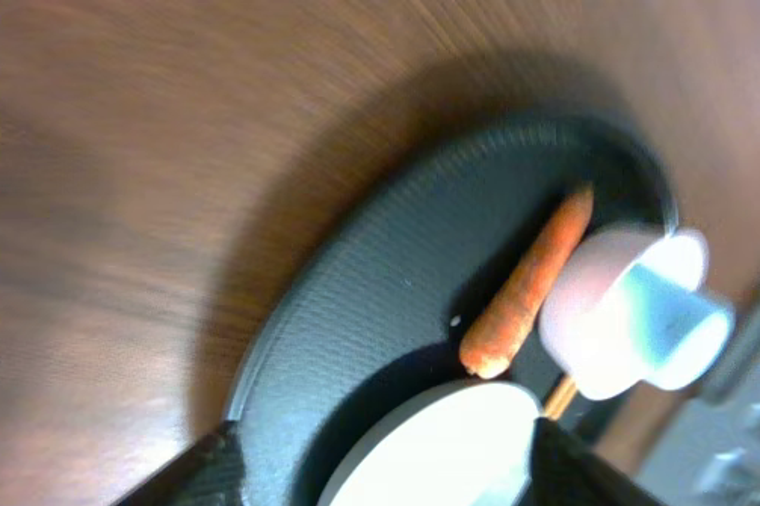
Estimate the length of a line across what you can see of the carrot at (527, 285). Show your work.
True size ~ 13.6 cm
Edge pixels: (472, 374), (589, 187)
Size in the image = sqrt((589 - 472)**2 + (374 - 187)**2) = 221 px
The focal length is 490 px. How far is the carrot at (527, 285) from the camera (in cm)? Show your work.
Depth = focal length * true size / size in the image = 490 * 13.6 / 221 = 30.2 cm
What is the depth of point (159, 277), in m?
0.193
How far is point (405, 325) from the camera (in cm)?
27.3
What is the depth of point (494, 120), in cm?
25.0
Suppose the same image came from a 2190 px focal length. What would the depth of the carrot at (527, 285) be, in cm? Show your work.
Depth = focal length * true size / size in the image = 2190 * 13.6 / 221 = 134.8 cm
